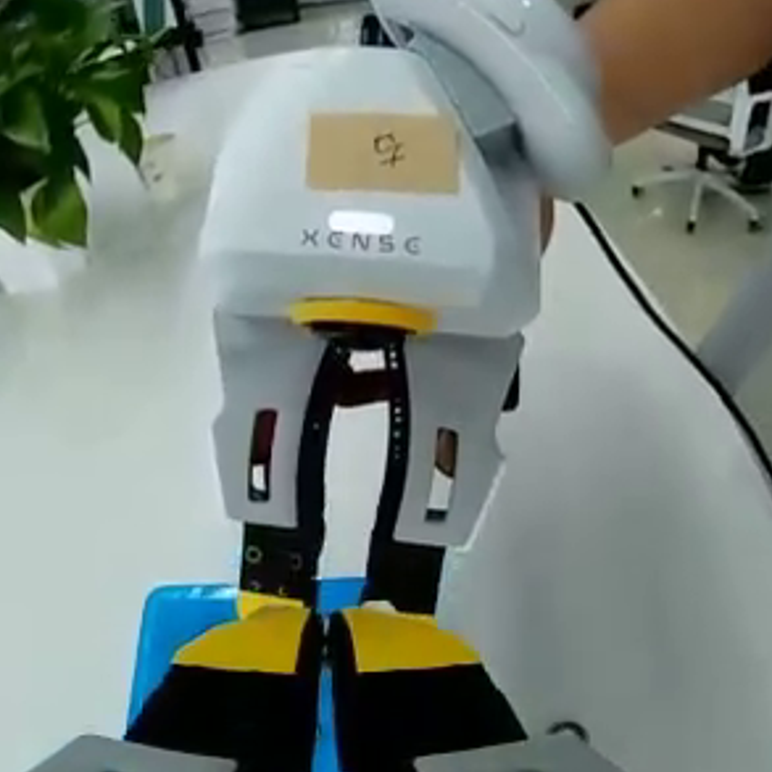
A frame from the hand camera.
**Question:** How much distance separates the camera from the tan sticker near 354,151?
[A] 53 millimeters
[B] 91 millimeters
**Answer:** B

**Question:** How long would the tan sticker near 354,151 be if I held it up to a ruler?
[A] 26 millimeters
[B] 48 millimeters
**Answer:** A

